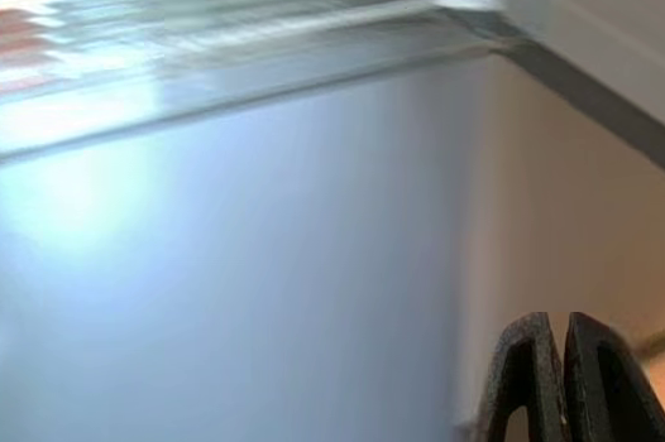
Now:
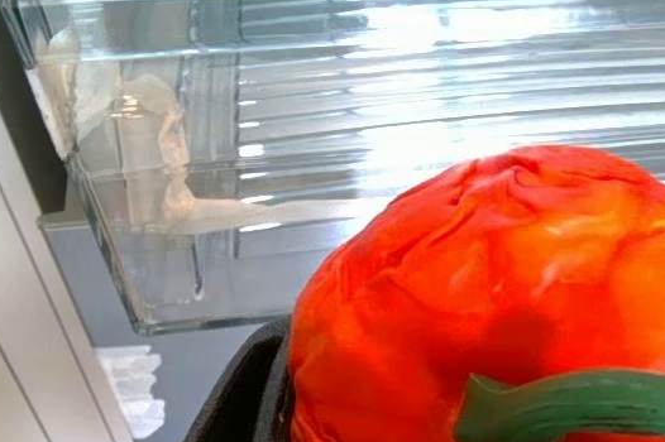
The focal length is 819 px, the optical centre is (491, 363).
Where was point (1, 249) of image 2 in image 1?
out of view
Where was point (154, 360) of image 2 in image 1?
out of view
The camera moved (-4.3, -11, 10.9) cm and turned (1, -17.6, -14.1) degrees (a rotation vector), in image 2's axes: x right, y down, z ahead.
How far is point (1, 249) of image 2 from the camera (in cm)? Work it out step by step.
Match in image 1: out of view, so can't triangulate
Depth by eye: about 57.2 cm
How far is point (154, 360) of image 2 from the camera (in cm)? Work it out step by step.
Match in image 1: out of view, so can't triangulate
Depth by eye: about 55.3 cm
